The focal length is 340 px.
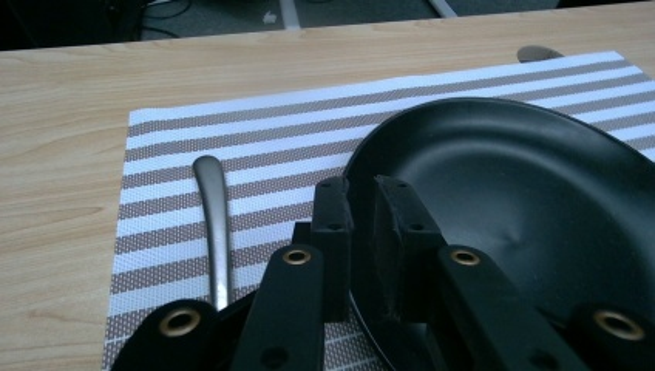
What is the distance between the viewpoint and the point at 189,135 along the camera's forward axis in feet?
0.78

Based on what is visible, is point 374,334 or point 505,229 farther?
point 505,229

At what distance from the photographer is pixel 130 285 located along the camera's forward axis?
0.577ft

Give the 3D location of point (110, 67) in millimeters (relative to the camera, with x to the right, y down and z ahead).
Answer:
(-182, -99, 277)

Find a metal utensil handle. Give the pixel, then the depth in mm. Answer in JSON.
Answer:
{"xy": [212, 224], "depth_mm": 195}

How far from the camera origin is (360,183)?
0.637 feet

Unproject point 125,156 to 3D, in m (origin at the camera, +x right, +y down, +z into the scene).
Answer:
(-0.136, -0.020, 0.224)

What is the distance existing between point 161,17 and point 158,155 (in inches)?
60.54

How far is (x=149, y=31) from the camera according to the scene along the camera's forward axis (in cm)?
138.0

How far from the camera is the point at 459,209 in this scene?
7.99 inches

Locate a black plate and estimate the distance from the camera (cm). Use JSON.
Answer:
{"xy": [524, 201], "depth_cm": 20.9}

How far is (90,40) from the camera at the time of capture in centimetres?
114.4

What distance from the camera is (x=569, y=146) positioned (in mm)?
224

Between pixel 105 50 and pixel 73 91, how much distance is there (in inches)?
2.17

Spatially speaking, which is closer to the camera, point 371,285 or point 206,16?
point 371,285

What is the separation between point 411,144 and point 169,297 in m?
0.17

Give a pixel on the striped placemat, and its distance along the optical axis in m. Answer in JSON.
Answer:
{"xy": [232, 132], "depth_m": 0.241}

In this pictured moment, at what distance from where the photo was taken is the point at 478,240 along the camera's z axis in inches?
7.58

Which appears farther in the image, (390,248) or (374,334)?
(374,334)

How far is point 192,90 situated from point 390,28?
19.9 centimetres
